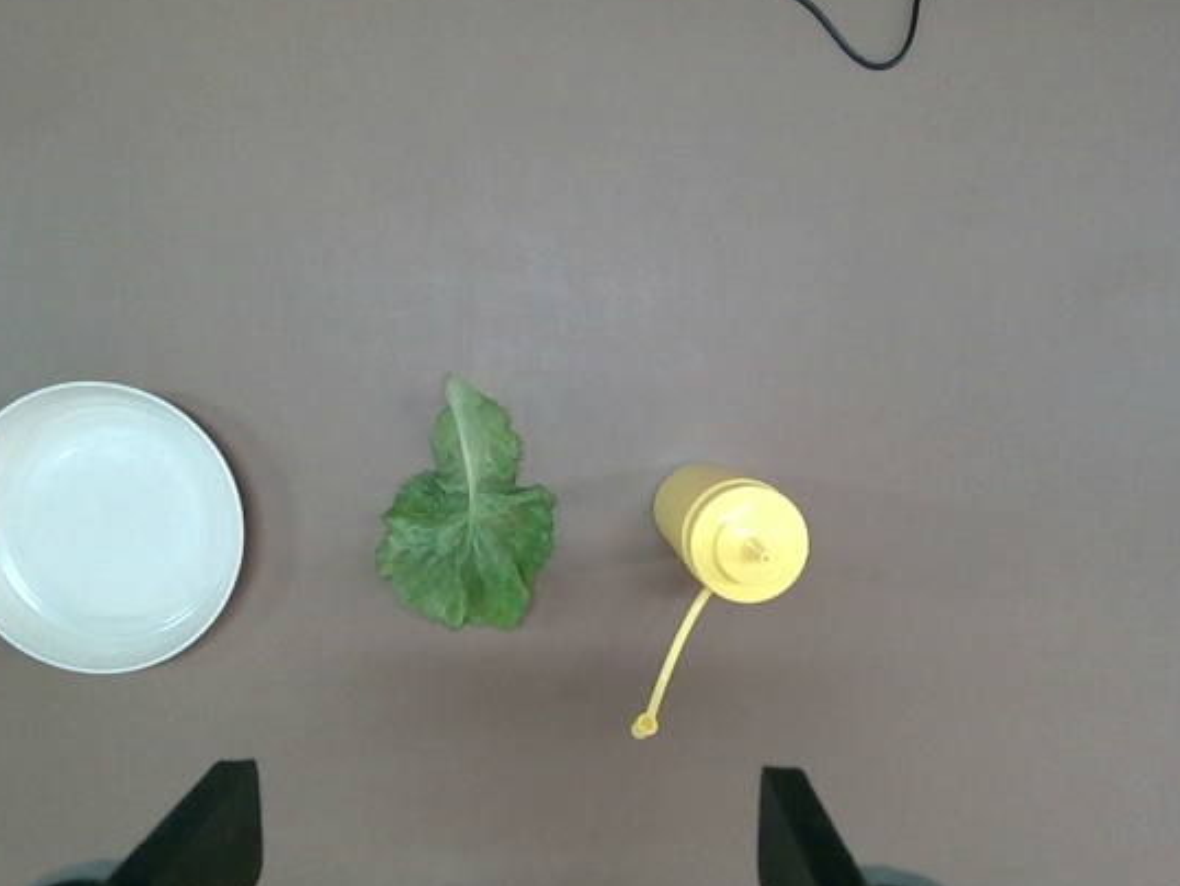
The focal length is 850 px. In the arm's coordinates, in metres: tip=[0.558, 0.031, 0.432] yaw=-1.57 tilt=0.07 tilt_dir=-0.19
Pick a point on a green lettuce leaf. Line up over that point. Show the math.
Green lettuce leaf: pixel (468, 536)
Where the gripper would land: (544, 534)
Gap right in the image ~ -0.052 m
Gap up in the image ~ 0.001 m
Image right, in the arm's axes = (cos(yaw), sin(yaw)) = (cos(-1.57), sin(-1.57)) = (0.001, -1.000)
Image up, in the arm's axes = (-sin(yaw), cos(yaw)) = (1.000, 0.001)
Move = gap right * image right + gap up * image up = -0.052 * (0.001, -1.000) + 0.001 * (1.000, 0.001) = (0.001, 0.052) m
Target = tip + move = (0.558, 0.031) + (0.001, 0.052) = (0.559, 0.083) m
Distance to move = sqrt(0.001**2 + 0.052**2) = 0.052 m
Lined up before moving (within 0.02 m)? 0.052 >= 0.02, so no
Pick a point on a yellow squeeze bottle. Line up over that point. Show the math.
Yellow squeeze bottle: pixel (731, 525)
Where the gripper would land: (544, 534)
Gap right in the image ~ 0.096 m
Gap up in the image ~ 0.023 m
Image right, in the arm's axes = (cos(yaw), sin(yaw)) = (cos(-1.57), sin(-1.57)) = (0.001, -1.000)
Image up, in the arm's axes = (-sin(yaw), cos(yaw)) = (1.000, 0.001)
Move = gap right * image right + gap up * image up = 0.096 * (0.001, -1.000) + 0.023 * (1.000, 0.001) = (0.023, -0.096) m
Target = tip + move = (0.558, 0.031) + (0.023, -0.096) = (0.581, -0.065) m
Distance to move = sqrt(0.023**2 + (-0.096)**2) = 0.099 m
Lined up before moving (within 0.02 m)? 0.099 >= 0.02, so no
